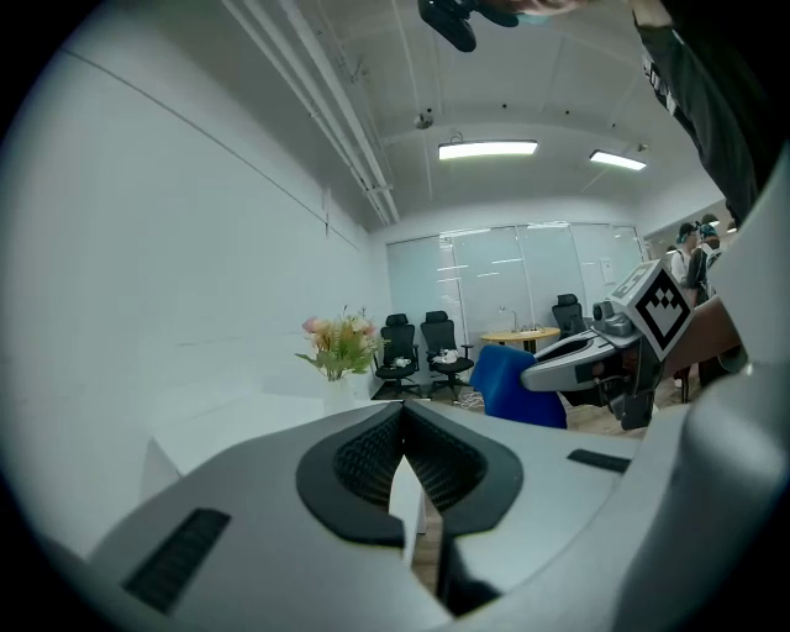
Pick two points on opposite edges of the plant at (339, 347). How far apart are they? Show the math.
Physical span: about 11.7 cm
Edges: (334, 319), (345, 373)
Apparent span = sqrt((345 - 334)^2 + (373 - 319)^2) = 55 px
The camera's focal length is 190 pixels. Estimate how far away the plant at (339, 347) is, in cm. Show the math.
Depth = focal length * physical span / apparent span = 190 * 11.7 / 55 = 40.4 cm
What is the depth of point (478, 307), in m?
2.693
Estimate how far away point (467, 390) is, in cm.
229.0
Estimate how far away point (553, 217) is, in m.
2.422
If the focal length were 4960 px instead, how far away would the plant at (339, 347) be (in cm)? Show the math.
Depth = focal length * physical span / apparent span = 4960 * 11.7 / 55 = 1055.1 cm
